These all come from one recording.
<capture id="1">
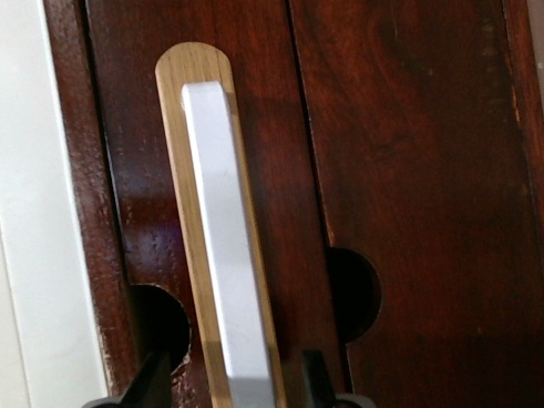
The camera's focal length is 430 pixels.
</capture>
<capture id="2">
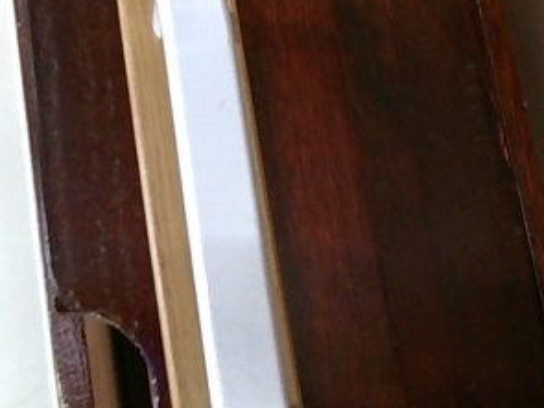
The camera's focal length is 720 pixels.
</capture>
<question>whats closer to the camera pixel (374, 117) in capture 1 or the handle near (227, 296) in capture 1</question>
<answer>The handle near (227, 296) in capture 1.</answer>
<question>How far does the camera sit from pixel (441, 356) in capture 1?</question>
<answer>18.3 centimeters.</answer>
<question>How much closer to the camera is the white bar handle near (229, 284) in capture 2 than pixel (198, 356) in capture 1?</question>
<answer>2.5 centimeters.</answer>
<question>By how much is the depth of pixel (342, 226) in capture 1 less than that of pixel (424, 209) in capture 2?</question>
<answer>11.7 centimeters.</answer>
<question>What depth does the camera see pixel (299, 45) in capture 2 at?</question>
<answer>18.0 centimeters.</answer>
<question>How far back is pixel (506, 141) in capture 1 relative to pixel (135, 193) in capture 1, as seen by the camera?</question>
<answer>2.6 centimeters.</answer>
